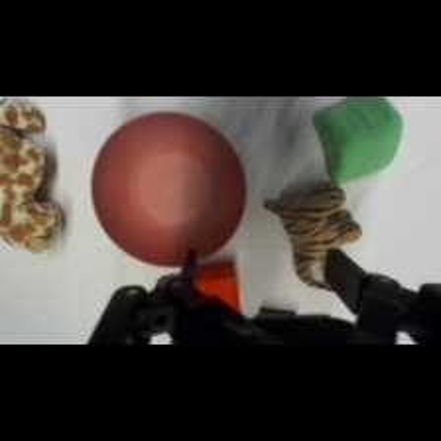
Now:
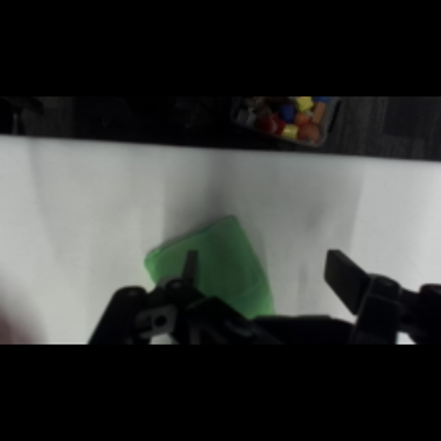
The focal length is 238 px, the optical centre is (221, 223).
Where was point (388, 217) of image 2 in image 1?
out of view
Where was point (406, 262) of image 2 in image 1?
out of view
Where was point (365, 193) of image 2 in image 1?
out of view
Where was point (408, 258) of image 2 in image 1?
out of view
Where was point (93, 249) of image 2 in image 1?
[280, 109]
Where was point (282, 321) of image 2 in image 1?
on the gripper
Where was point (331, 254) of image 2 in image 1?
on the gripper
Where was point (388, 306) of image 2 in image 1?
on the gripper
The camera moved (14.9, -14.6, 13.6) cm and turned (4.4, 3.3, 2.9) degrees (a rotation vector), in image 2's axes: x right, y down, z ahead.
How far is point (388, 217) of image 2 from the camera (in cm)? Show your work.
Same point in image 1: out of view, so can't triangulate
Depth ≈ 20.1 cm
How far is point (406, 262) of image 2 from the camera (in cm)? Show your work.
Same point in image 1: out of view, so can't triangulate
Depth ≈ 20.8 cm
